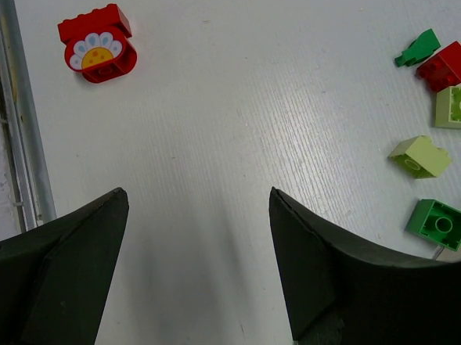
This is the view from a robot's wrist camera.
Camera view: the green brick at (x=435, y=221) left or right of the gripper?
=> right
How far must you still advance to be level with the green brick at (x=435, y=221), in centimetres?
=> 3.9
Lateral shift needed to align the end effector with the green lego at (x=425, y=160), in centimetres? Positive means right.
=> +18.0
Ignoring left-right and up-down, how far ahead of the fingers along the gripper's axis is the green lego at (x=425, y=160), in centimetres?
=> 7.6
